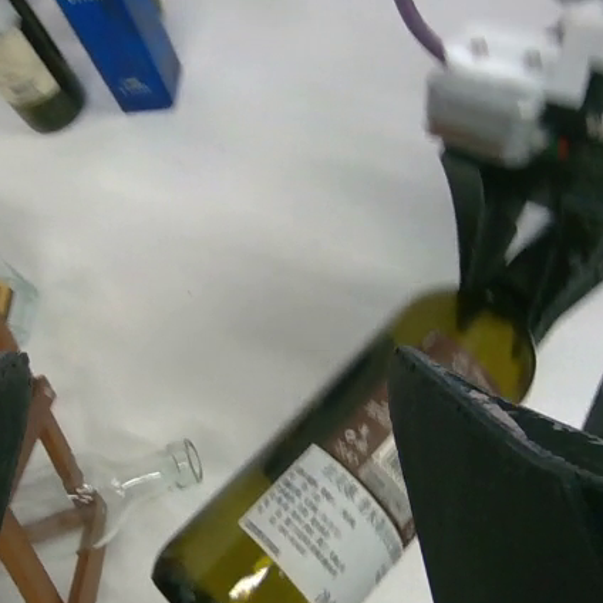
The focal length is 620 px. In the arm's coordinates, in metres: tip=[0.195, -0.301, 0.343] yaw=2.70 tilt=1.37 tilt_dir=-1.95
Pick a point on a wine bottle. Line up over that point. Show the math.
Wine bottle: at (282, 553)
Going straight down, the gripper lands at: (291, 461)
Offset right in the picture ~ -0.005 m
Offset up in the picture ~ -0.036 m
Picture right, in the arm's axes = (cos(yaw), sin(yaw)) = (cos(2.70), sin(2.70)) = (-0.904, 0.427)
Picture up, in the arm's axes = (-sin(yaw), cos(yaw)) = (-0.427, -0.904)
Move = offset right * picture right + offset up * picture up = -0.005 * (-0.904, 0.427) + (-0.036) * (-0.427, -0.904) = (0.020, 0.030) m
Target = tip + move = (0.195, -0.301) + (0.020, 0.030) = (0.215, -0.271) m
Length of the move = sqrt(0.020**2 + 0.030**2) = 0.036 m
Already lined up (within 0.02 m)? 0.036 >= 0.02, so no
